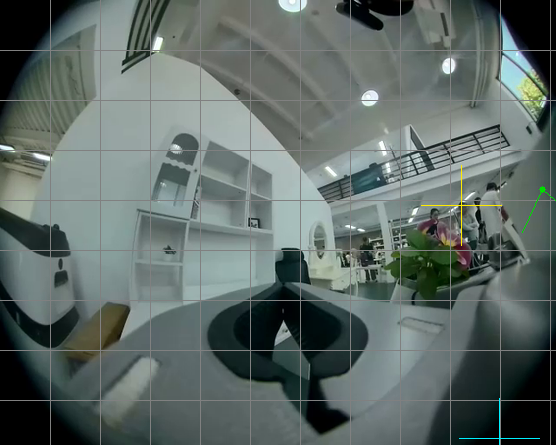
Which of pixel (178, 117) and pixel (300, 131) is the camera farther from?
Pixel (300, 131).
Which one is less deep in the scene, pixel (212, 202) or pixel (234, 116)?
Pixel (212, 202).
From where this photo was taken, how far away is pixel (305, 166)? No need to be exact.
516 cm.
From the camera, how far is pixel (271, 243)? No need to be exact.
116 cm.
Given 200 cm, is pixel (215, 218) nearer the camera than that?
Yes.
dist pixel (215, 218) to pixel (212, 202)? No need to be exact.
14 cm.
